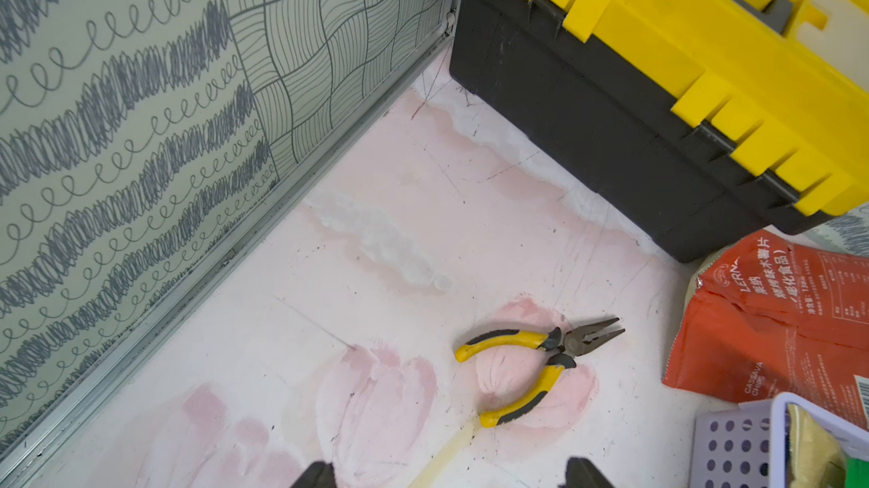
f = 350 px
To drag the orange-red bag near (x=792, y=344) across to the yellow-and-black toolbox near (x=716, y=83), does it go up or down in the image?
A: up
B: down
A
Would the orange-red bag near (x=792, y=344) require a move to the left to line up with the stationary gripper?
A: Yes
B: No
A
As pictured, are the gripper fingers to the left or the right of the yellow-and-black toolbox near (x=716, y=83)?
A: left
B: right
A
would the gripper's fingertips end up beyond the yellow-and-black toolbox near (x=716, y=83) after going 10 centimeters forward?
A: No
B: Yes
A
